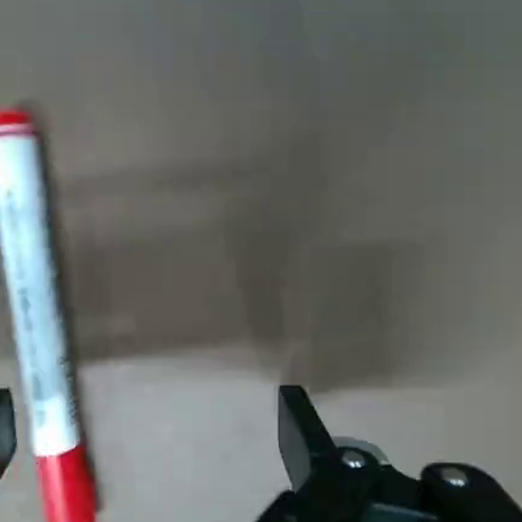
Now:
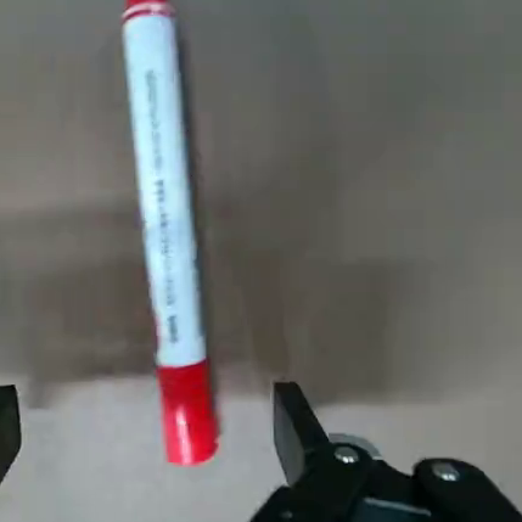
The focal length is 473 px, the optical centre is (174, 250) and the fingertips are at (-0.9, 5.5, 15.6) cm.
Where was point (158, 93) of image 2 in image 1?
[18, 206]
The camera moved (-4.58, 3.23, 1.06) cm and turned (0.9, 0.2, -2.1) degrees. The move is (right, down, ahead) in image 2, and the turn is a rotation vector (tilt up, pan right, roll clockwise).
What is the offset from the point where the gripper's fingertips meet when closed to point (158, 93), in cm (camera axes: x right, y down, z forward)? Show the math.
In image 1: (18, 206)
Lens distortion: small
Corrected for the turn = (18, 206) rotated by (-0.9, -0.2, 2.1) degrees = (18, 208)
Parallax in x = 18 - 158 = -140 px
Pixels from centre = 18 - 174 = -156 px
Depth = (focal length × move right - pixels from centre × move ahead) / parallax = (473 × (-4.58) - (-156) × 1.06) / (-140) = (-2166.34 - (-165.36)) / (-140) = -2000.98 / (-140) = 14.3 cm
Right of the camera = (x - centre x) × depth / focal length = (158 - 174) × 14.3 / 473 = -0.5 cm
Down from the camera = (y - centre y) × depth / focal length = (93 - 250) × 14.3 / 473 = -4.7 cm
Offset = (right, down, depth) - fingertips = (-0.5, -4.7, 14.3) - (-0.9, 5.5, 15.6) = (0.4, -10.2, -1.3) cm
Would closing now pinch that exact spot? no
